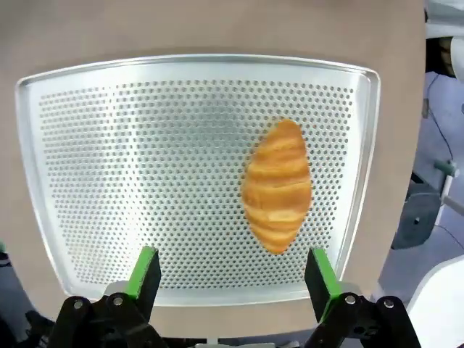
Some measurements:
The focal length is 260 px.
- How wide do my fingers need to spread to hold the golden croissant? Tell me briefly.
- That'd be about 6.8 cm.
- The perforated silver metal tray at (138, 146) and the golden croissant at (276, 188): distance? Tell me briefly.
- I get 14.7 cm.
